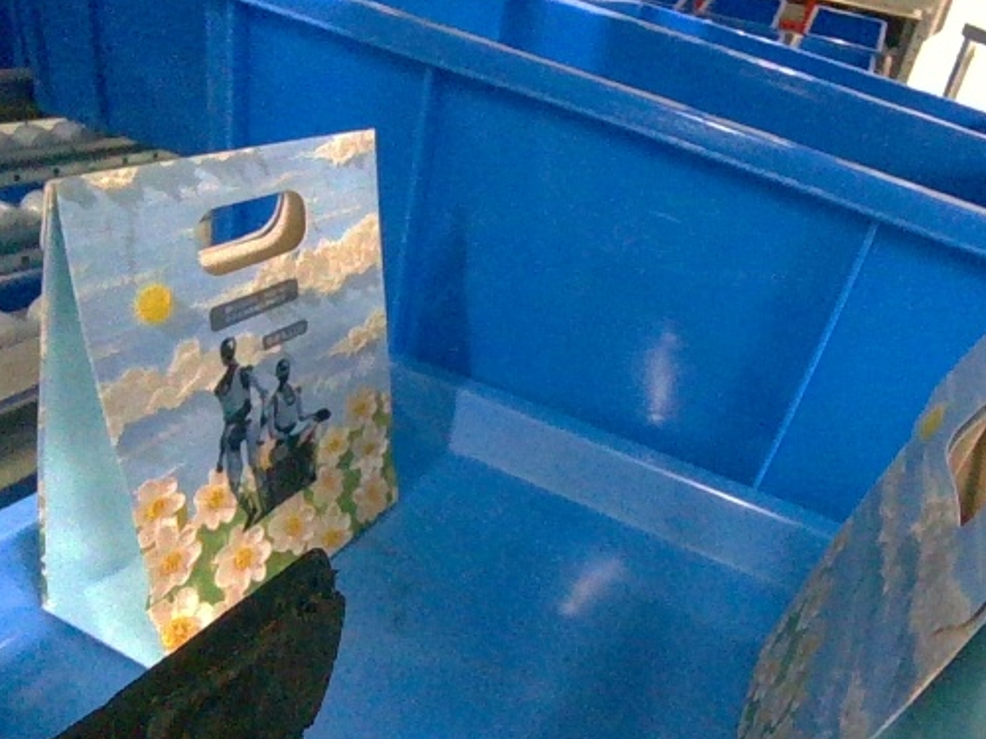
Q: How far away along the pointing direction is the flower gift bag at (215,387) from the gripper fingertips?
A: 0.125 metres
Q: Does the flower gift bag at (215,387) lie left or right of the jaws?
A: left
